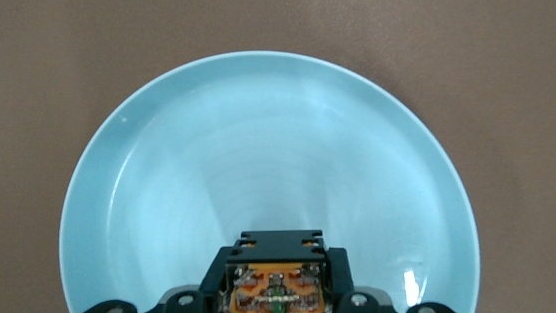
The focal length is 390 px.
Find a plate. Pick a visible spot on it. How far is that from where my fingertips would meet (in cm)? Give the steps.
Where the fingertips would meet: pixel (281, 282), depth ≈ 16.4 cm
Plate: pixel (237, 142), depth ≈ 18.4 cm
Ahead = object depth − fingertip depth = 18.4 − 16.4 = 2.0 cm
Right of the fingertips ≈ -2.2 cm
Down from the fingertips ≈ -5.9 cm
Distance = √(ahead² + right² + down²) = √(2.0² + (-2.2)² + (-5.9)²) = 6.6 cm
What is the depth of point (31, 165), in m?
0.194
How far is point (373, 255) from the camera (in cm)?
18.2
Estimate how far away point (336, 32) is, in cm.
17.8
